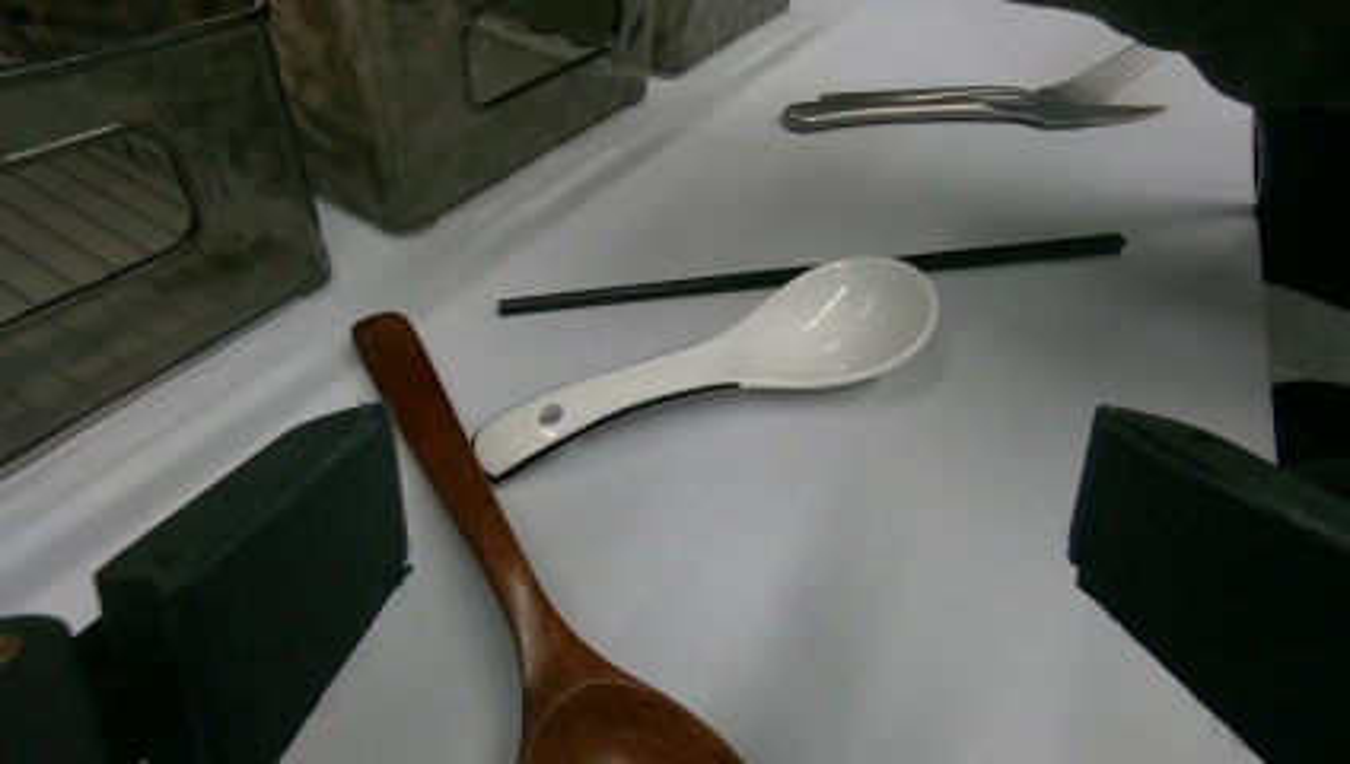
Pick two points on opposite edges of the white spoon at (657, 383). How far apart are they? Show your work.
Actual size: about 13.3 cm
Opposite edges: (476, 444), (932, 292)
Apparent size = sqrt((932 - 476)^2 + (444 - 292)^2) = 481 px
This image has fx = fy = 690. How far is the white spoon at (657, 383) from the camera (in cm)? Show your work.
Distance from the camera = focal length * actual size / apparent size = 690 * 13.3 / 481 = 19.1 cm
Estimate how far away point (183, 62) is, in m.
0.144
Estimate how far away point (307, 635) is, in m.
0.070
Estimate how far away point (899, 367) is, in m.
0.210
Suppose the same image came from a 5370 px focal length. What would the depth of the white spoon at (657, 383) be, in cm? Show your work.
Distance from the camera = focal length * actual size / apparent size = 5370 * 13.3 / 481 = 148.5 cm
